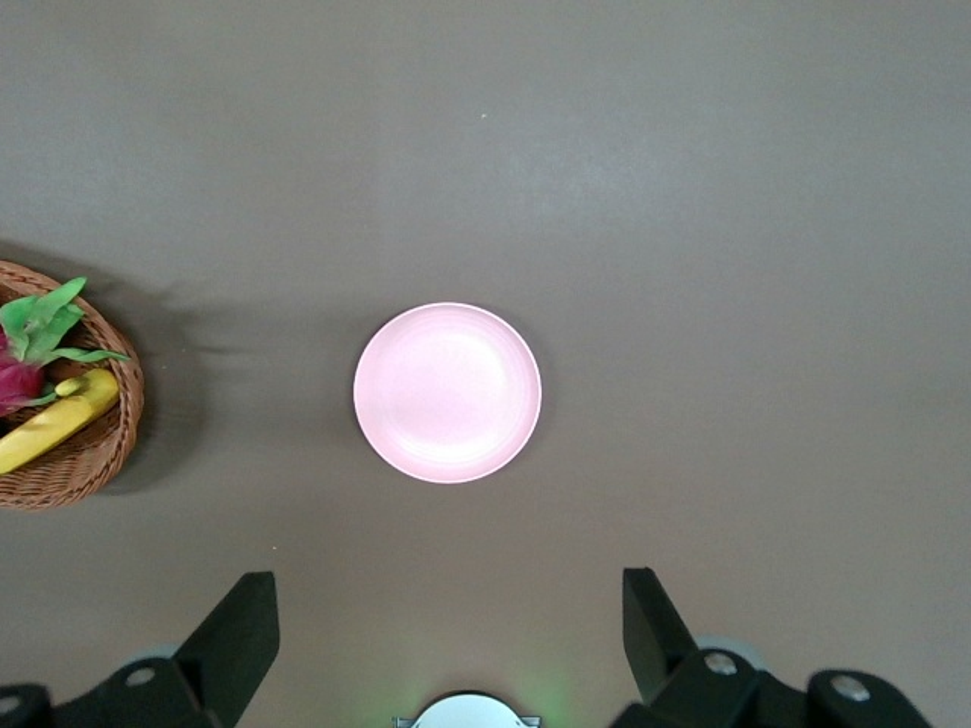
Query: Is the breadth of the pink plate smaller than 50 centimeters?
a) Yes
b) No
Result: a
